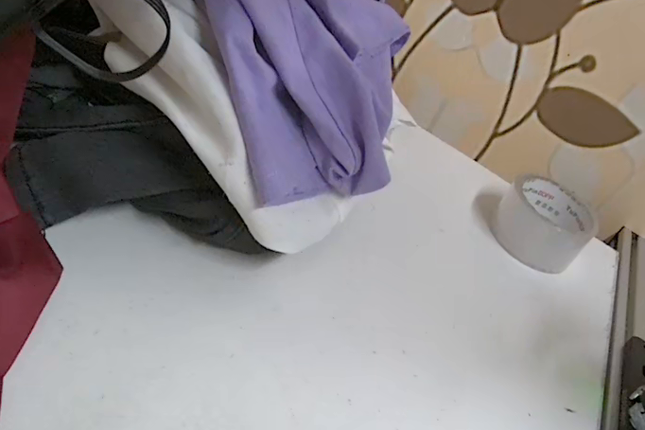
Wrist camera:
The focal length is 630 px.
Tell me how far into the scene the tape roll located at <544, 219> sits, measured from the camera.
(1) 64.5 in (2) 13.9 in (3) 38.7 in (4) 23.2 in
(4) 23.2 in
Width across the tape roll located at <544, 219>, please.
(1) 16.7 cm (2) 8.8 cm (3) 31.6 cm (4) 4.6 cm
(2) 8.8 cm
